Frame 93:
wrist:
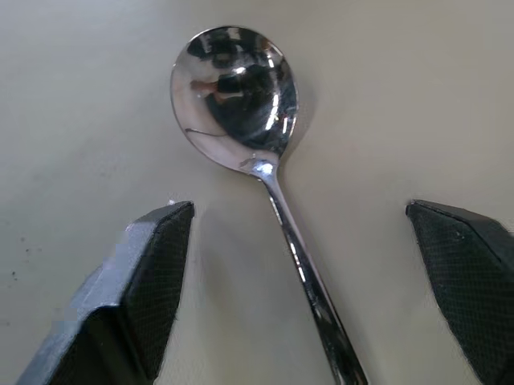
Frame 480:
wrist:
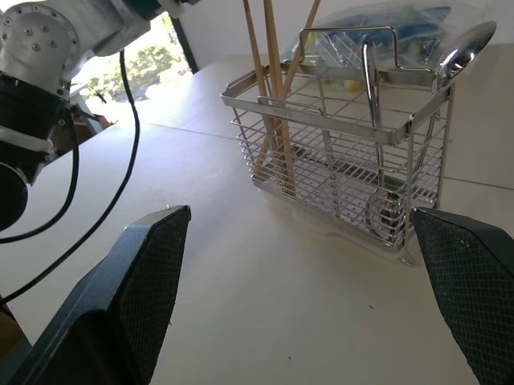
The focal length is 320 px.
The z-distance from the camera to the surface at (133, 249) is 3 inches.
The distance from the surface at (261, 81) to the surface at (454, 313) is 12 inches.
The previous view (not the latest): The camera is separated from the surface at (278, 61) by 4 inches.
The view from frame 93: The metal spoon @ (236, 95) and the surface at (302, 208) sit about 2 inches from each other.
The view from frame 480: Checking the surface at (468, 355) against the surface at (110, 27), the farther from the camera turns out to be the surface at (110, 27).
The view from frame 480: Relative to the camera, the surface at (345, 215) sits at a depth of 12 inches.
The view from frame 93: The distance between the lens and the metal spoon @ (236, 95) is 4 inches.
